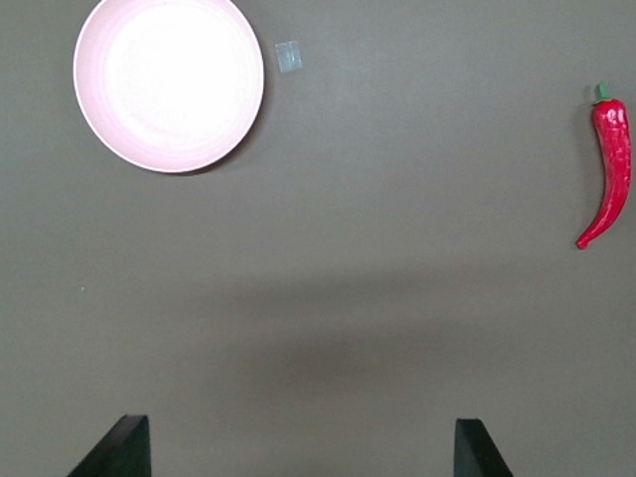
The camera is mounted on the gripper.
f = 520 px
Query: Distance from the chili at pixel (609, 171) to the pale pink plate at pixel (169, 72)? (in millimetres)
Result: 479
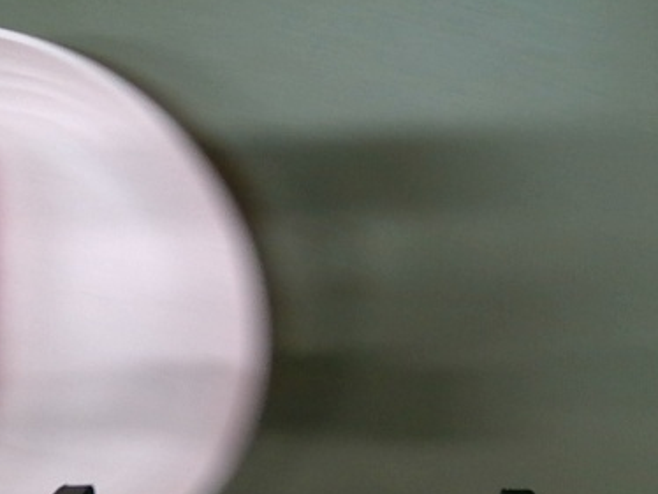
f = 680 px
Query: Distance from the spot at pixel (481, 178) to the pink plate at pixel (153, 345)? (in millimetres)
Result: 129
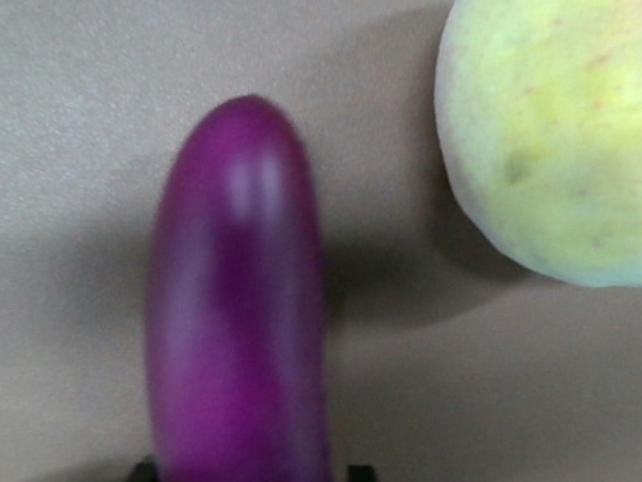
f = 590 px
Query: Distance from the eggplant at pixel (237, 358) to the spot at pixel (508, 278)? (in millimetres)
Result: 89
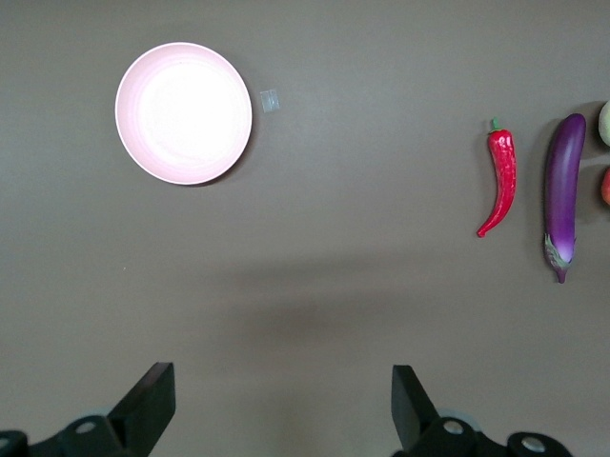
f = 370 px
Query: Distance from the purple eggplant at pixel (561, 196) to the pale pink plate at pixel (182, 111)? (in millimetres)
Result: 566
